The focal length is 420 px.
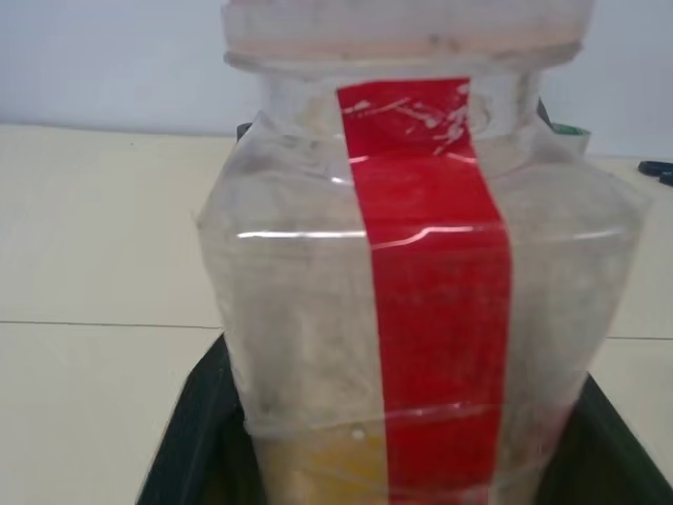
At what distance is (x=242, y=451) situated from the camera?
0.06 metres

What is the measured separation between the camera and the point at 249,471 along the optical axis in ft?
0.22

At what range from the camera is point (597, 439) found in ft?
0.20

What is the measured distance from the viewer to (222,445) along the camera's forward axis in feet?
0.19

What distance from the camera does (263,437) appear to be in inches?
2.50
